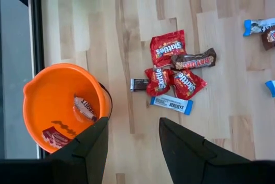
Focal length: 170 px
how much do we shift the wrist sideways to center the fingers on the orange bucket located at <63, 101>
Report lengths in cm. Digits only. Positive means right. -14.5
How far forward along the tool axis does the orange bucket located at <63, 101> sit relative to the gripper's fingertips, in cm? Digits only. 27.8
